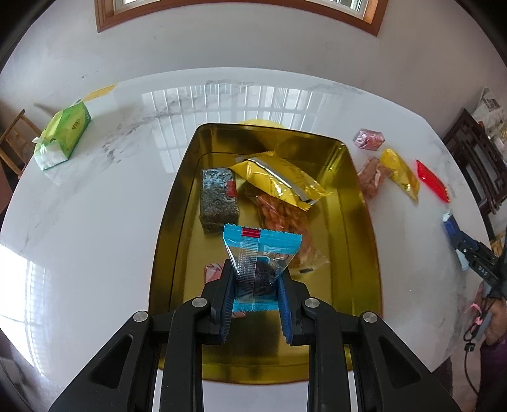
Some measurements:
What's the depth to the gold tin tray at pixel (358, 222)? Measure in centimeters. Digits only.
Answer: 17.7
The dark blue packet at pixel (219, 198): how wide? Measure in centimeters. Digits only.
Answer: 3.5
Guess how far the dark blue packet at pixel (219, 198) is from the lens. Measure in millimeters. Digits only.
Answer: 179
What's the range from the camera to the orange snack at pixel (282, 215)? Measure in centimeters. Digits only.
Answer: 18.3
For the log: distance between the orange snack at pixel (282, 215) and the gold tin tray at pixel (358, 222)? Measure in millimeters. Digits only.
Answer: 79
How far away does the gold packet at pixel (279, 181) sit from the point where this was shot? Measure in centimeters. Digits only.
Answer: 17.9
